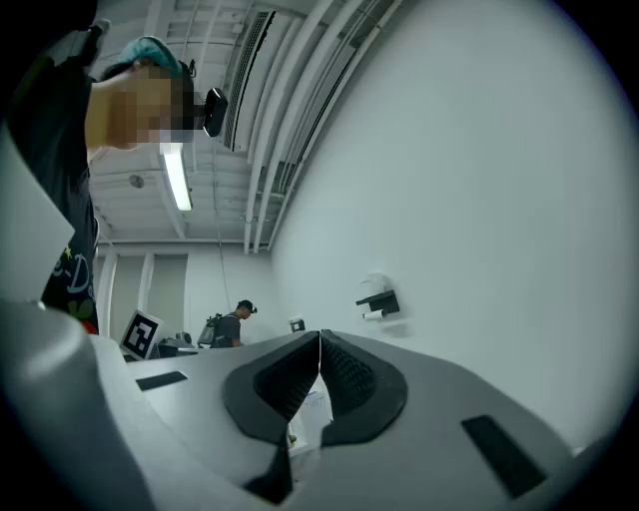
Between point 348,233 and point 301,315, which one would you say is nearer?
point 348,233

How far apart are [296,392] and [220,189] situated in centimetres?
245.8

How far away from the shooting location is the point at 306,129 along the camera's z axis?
3.936 ft

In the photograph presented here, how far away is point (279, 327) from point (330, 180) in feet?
7.44

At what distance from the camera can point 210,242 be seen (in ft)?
8.51

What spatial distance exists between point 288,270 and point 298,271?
0.36 meters

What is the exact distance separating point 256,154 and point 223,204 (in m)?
1.22

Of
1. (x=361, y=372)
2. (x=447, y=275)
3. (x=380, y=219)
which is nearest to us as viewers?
(x=361, y=372)

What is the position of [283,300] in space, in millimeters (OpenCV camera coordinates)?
(-559, 690, 2177)

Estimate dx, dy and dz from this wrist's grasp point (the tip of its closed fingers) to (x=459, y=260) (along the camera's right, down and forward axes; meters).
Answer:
(0.463, -0.034, 0.284)

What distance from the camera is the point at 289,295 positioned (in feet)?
6.29

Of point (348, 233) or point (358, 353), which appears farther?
point (348, 233)

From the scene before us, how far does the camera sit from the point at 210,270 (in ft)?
7.67

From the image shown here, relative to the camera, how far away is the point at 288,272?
194.8 centimetres

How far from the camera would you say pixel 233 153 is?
146.1 cm

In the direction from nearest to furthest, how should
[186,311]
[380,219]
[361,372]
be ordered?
[361,372]
[380,219]
[186,311]

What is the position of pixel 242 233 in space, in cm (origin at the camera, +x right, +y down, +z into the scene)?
(-149.2, -42.0, 267.8)

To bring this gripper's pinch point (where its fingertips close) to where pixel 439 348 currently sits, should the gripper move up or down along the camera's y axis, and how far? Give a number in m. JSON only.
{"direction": "down", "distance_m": 0.294}

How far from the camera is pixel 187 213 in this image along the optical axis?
1.94 meters

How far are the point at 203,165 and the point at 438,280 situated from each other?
2458 mm

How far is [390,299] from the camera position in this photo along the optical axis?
62.7 centimetres

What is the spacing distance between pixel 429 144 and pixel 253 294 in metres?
2.79

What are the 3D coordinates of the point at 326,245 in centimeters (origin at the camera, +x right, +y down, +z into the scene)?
(5.0, -7.5, 111.7)

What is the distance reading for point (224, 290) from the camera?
7.451ft

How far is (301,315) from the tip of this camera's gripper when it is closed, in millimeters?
1592

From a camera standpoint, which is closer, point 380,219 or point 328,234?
point 380,219

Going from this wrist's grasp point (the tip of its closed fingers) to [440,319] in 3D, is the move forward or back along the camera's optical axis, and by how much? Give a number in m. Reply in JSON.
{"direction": "forward", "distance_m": 0.326}
